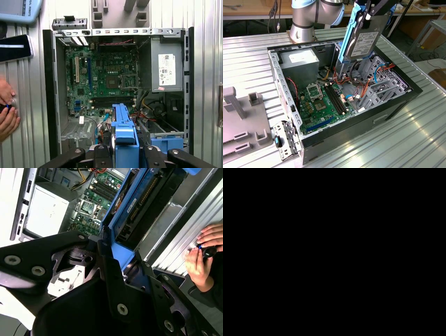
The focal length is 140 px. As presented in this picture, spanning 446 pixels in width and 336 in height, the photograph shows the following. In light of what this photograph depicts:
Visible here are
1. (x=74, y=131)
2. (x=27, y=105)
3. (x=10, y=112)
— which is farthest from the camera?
(x=27, y=105)

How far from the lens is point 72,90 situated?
48.0 centimetres

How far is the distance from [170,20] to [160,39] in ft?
0.731

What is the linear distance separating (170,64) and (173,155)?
0.932 ft

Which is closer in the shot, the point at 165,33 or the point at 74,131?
the point at 165,33

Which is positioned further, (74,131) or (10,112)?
(10,112)

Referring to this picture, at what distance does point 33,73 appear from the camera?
49.0 centimetres

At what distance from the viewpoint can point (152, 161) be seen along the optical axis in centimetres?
9.2

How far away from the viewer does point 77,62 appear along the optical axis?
1.519 ft

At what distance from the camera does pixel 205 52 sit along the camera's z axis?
50.8 centimetres

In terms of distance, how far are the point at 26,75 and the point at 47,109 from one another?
9.49 inches

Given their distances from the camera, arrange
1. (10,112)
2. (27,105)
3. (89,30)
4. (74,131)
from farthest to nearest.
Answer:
(27,105) > (10,112) > (74,131) > (89,30)

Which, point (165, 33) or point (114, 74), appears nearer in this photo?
point (165, 33)

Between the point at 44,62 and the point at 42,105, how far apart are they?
0.789 feet

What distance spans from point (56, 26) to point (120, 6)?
248 millimetres

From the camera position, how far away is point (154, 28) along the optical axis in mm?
325

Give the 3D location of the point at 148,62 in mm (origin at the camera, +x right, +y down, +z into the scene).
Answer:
(99, -62, 373)

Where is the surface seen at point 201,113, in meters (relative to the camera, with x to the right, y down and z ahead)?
(0.343, 0.105, 0.518)

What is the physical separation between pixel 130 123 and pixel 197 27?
0.526 m

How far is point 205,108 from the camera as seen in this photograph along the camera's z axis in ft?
1.697

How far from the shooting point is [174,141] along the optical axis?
0.343m

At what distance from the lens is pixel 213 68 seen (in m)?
0.511

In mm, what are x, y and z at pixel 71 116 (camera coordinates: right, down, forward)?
(-141, 108, 482)
